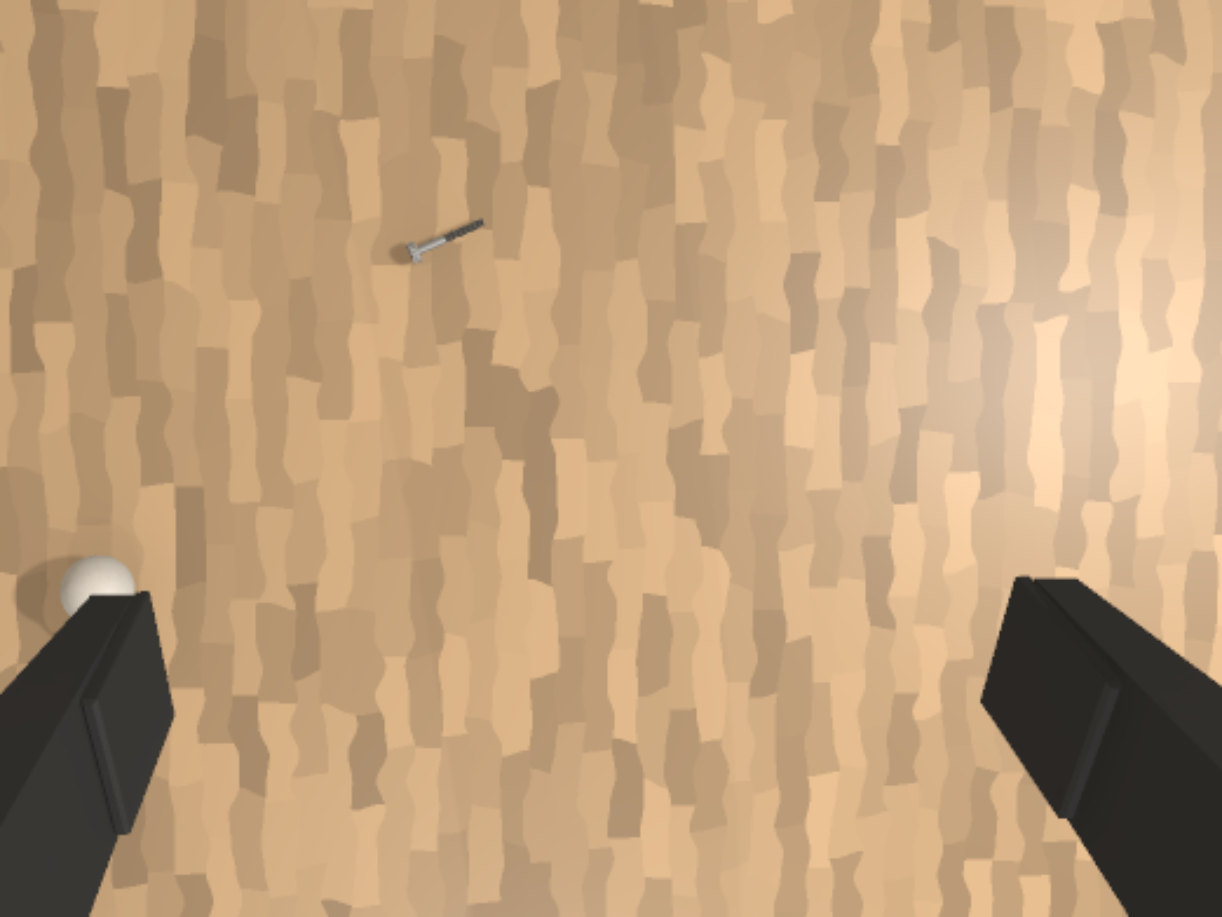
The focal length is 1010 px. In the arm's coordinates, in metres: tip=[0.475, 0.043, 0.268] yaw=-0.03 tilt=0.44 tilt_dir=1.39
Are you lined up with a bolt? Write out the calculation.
Bolt: pixel (442, 240)
Spot straight below the gripper: (455, 491)
Gap right in the picture ~ -0.004 m
Gap up in the picture ~ 0.086 m
Picture right, in the arm's axes = (cos(yaw), sin(yaw)) = (cos(-0.03), sin(-0.03)) = (1.000, -0.030)
Picture up, in the arm's axes = (-sin(yaw), cos(yaw)) = (0.030, 1.000)
Move = gap right * picture right + gap up * picture up = -0.004 * (1.000, -0.030) + 0.086 * (0.030, 1.000) = (-0.001, 0.086) m
New position = tip + move = (0.475, 0.043) + (-0.001, 0.086) = (0.474, 0.129) m
Distance to move = sqrt((-0.001)**2 + 0.086**2) = 0.086 m
Lined up (within 0.02 m)? 0.086 >= 0.02, so no
